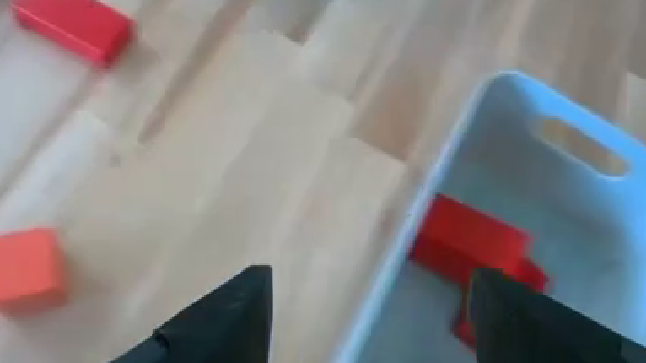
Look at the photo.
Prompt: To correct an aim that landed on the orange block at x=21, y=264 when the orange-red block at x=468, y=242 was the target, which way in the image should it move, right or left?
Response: right

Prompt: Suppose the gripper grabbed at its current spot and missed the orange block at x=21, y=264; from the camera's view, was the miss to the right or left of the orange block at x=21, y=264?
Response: right

